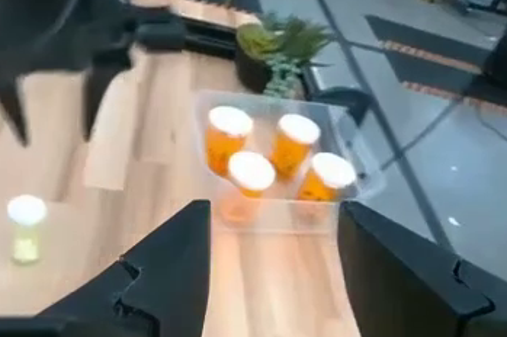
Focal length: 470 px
### In this photo, which way must the bottle at (25, 206) travel vertically to reach the round white cap at (228, 118): up or down?
[1] up
[2] down
1

### To withdraw sideways from the round white cap at (228, 118), should the gripper move to the left or to the right?
[1] left
[2] right
2

### Which sideways direction, as seen in the image, moves the gripper away from the bottle at (25, 206)?
[1] left
[2] right
2

